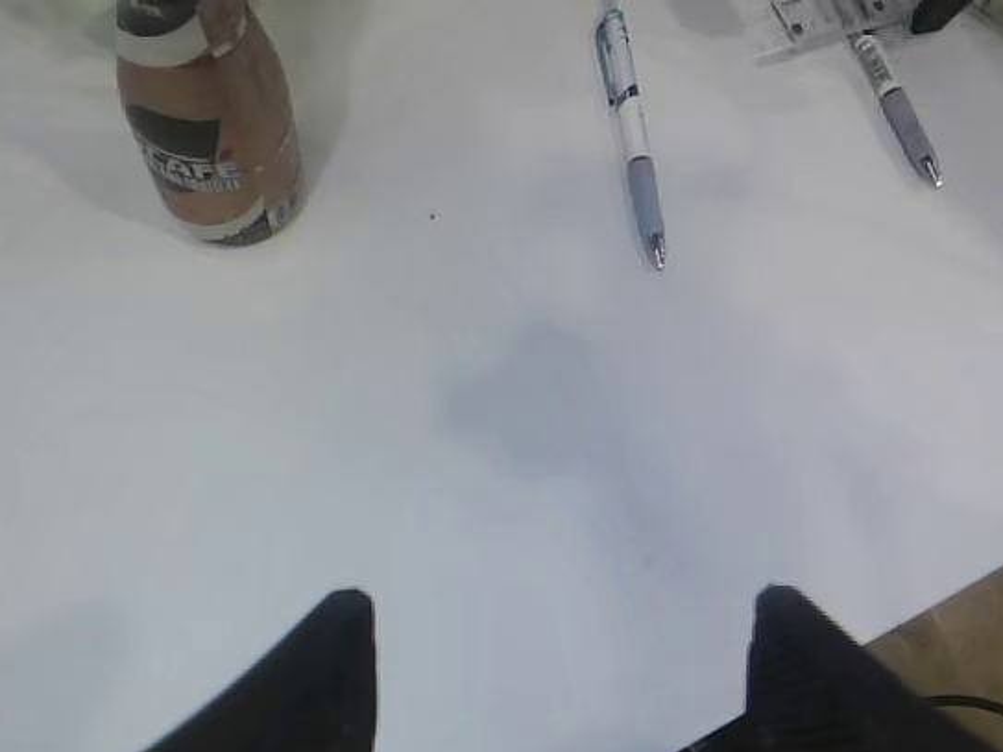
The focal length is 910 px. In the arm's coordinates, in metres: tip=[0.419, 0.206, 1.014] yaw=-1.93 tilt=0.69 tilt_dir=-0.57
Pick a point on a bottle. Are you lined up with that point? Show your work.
Bottle: at (204, 91)
Going straight down, the gripper lands at: (445, 681)
Error right in the picture ≈ -0.093 m
Error up in the picture ≈ 0.182 m
Picture right, in the arm's axes = (cos(yaw), sin(yaw)) = (cos(-1.93), sin(-1.93)) = (-0.352, -0.936)
Picture up, in the arm's axes = (-sin(yaw), cos(yaw)) = (0.936, -0.352)
Move = error right * picture right + error up * picture up = -0.093 * (-0.352, -0.936) + 0.182 * (0.936, -0.352) = (0.203, 0.023) m
Goal = tip + move = (0.419, 0.206) + (0.203, 0.023) = (0.622, 0.229) m
Length of the move = sqrt(0.203^2 + 0.023^2) = 0.204 m
Lined up (within 0.02 m)? 0.204 >= 0.02, so no
